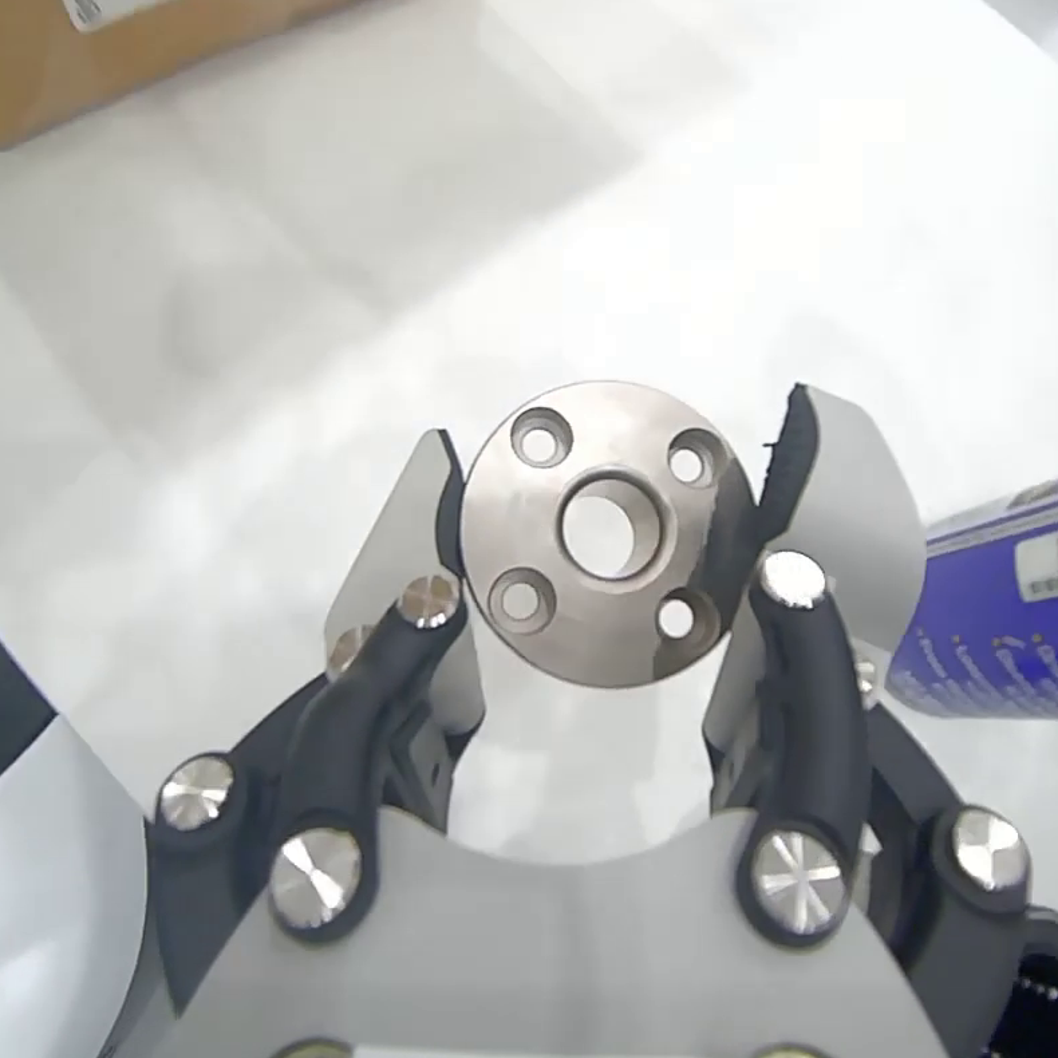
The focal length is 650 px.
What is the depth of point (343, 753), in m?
0.07
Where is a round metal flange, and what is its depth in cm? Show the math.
Location: (632, 612)
Edges: (608, 382), (608, 686)
Size in the image = 686 - 382 = 304 px
Real size ≈ 5.4 cm
Depth = focal length · real size / size in the image = 650 · 5.4 / 304 = 11.5 cm
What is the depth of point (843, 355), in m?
0.26
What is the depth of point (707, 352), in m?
0.25
